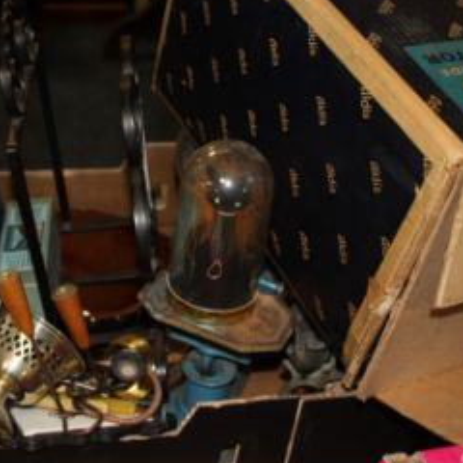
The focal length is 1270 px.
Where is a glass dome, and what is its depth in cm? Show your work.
Pixel: (220, 226)
Edge pixels: (207, 311), (234, 141)
Size in the image = √((234 - 207)² + (311 - 141)²) = 172 px
Real size ≈ 15.0 cm
Distance = focal length × real size / size in the image = 1270 × 15.0 / 172 = 110.8 cm
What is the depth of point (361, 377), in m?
0.997
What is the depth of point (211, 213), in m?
1.105
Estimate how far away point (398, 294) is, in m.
0.940
